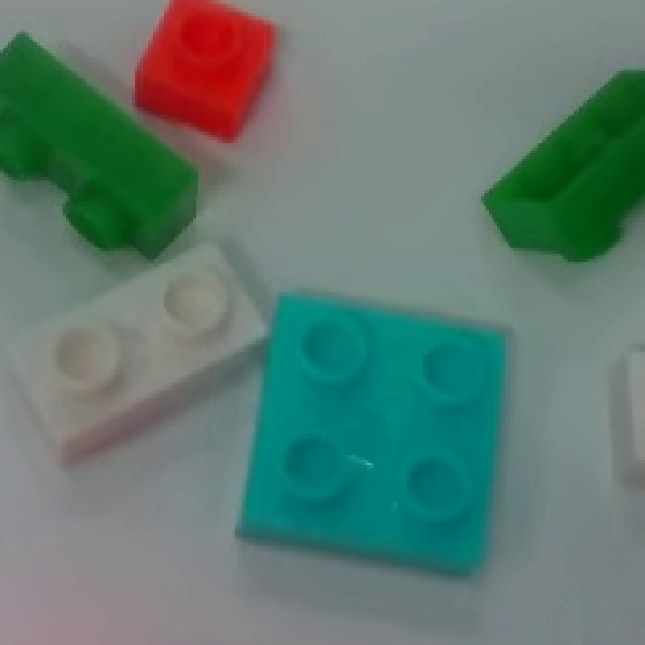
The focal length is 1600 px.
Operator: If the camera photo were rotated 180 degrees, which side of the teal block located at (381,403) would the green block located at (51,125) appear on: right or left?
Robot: right
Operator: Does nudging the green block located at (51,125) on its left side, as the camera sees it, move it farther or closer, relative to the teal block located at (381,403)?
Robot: closer
